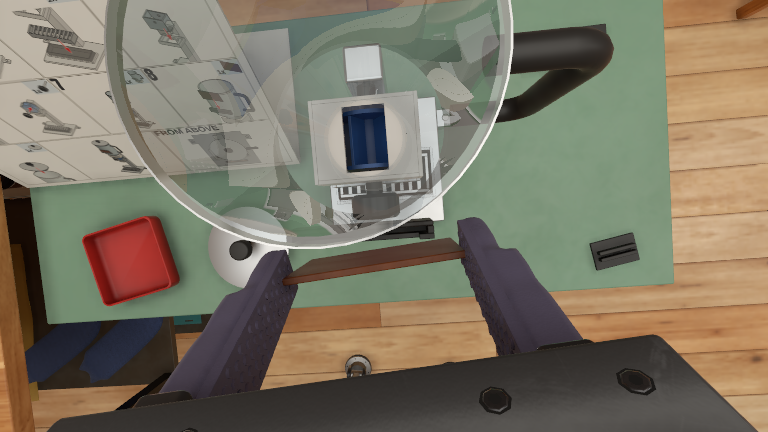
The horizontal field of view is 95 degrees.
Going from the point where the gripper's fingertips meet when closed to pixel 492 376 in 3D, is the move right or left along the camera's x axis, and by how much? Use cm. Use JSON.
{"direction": "right", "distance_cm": 2.2}

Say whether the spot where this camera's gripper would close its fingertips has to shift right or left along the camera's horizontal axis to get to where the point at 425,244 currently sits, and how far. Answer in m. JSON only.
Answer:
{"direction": "right", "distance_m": 0.023}

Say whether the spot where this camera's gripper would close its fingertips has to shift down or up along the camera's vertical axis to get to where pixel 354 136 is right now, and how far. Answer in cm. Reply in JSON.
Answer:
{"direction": "up", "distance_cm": 7.9}

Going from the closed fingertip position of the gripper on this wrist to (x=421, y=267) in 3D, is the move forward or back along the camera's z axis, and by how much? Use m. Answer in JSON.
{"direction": "forward", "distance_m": 0.366}

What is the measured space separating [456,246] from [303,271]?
2.53 inches

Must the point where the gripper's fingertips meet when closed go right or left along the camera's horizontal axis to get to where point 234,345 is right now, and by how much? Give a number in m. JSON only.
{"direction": "left", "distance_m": 0.037}

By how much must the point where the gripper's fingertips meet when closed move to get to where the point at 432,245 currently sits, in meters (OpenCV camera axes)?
(0.026, -0.003, 0.008)

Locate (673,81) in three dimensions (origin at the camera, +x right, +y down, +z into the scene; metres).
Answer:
(0.976, -0.454, 1.199)

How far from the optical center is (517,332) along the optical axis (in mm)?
83

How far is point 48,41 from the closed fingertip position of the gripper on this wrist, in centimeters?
39.4

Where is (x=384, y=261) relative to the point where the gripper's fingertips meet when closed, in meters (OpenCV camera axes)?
(0.004, 0.001, -0.013)

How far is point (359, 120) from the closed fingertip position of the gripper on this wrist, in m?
0.167

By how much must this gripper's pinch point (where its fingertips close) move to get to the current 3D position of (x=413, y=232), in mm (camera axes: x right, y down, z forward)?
(21, -7, 47)

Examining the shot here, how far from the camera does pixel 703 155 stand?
120.7cm

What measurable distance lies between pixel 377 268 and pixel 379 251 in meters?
0.033

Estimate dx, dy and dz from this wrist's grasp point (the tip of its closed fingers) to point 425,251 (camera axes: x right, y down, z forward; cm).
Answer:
(2.1, -0.2, -0.5)

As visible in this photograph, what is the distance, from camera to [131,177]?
0.525 metres

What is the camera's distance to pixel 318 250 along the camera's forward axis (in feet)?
1.720

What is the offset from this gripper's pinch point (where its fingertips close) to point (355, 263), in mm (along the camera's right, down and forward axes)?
(-8, 3, -6)

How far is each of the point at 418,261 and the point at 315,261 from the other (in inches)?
2.33
